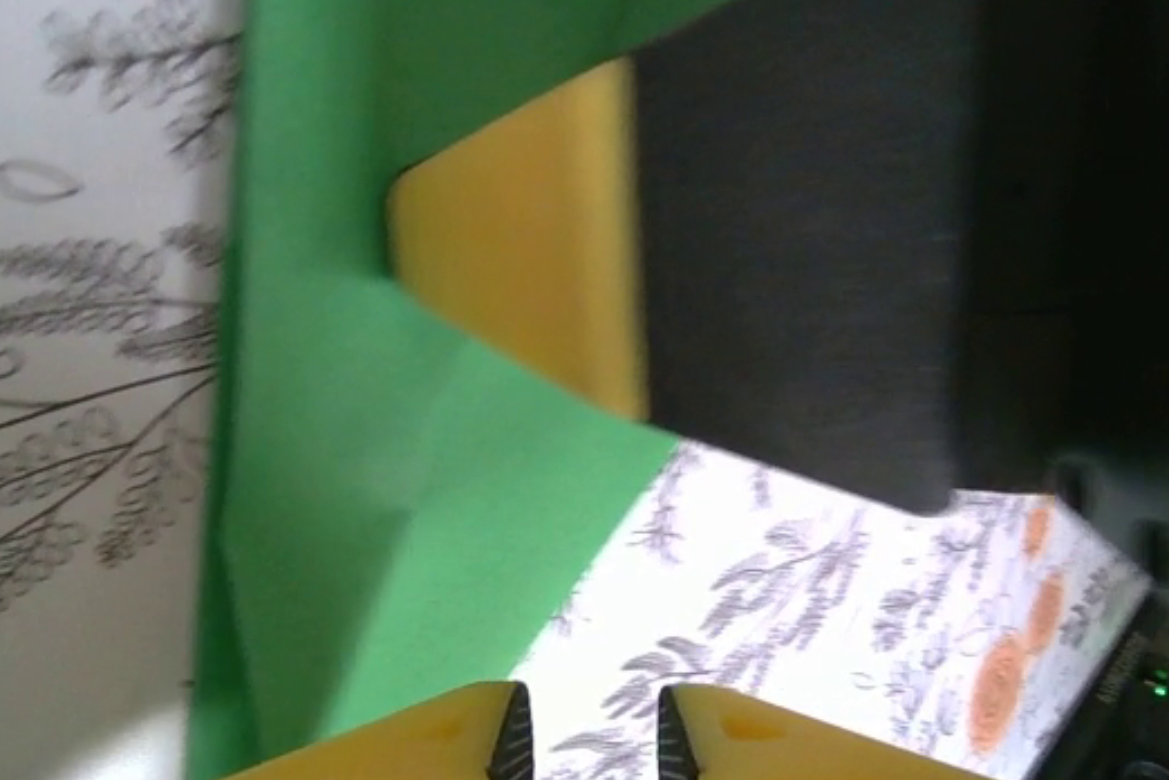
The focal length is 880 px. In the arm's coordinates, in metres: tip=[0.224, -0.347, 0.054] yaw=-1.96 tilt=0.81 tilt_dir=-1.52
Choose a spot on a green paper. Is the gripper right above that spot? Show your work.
Green paper: pixel (415, 500)
Where the gripper would land: (405, 626)
Offset right in the picture ~ 0.003 m
Offset up in the picture ~ 0.017 m
Picture right, in the arm's axes = (cos(yaw), sin(yaw)) = (cos(-1.96), sin(-1.96)) = (-0.379, -0.925)
Picture up, in the arm's axes = (-sin(yaw), cos(yaw)) = (0.925, -0.379)
Move = offset right * picture right + offset up * picture up = 0.003 * (-0.379, -0.925) + 0.017 * (0.925, -0.379) = (0.015, -0.009) m
Goal = tip + move = (0.224, -0.347) + (0.015, -0.009) = (0.239, -0.356) m
Distance to move = sqrt(0.015**2 + (-0.009)**2) = 0.017 m
Lined up (within 0.02 m)? 0.017 < 0.02, so yes
